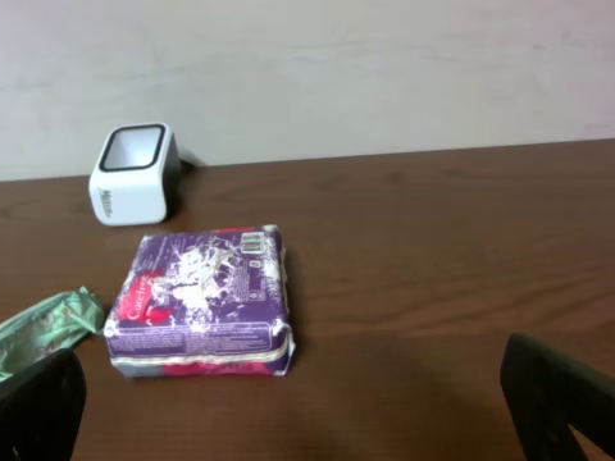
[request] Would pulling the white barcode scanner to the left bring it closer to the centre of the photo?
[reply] no
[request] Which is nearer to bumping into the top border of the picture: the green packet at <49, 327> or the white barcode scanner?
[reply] the white barcode scanner
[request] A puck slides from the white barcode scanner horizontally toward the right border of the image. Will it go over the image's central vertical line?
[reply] yes
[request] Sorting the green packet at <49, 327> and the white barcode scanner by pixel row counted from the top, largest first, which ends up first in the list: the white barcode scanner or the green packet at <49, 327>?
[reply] the green packet
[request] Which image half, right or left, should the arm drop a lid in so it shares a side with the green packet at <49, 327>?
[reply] left
